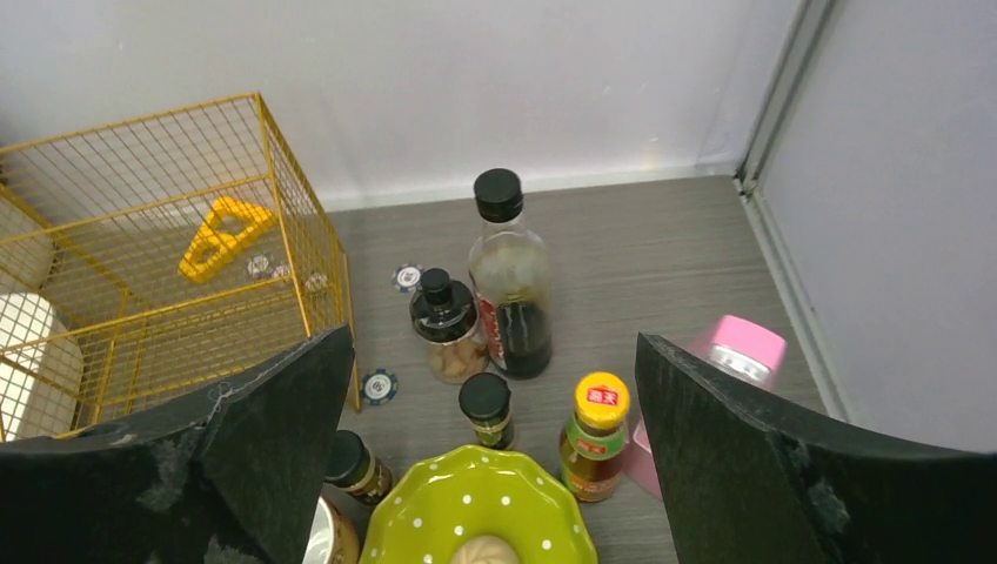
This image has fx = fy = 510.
Prompt: Tell me: left or right, which way does the small sauce bottle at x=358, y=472 have to move in this photo to be in line with the gripper?
Response: right

Prompt: Should the small sauce bottle go down or up in the frame in order to reach the black cap at x=496, y=185?
Response: up

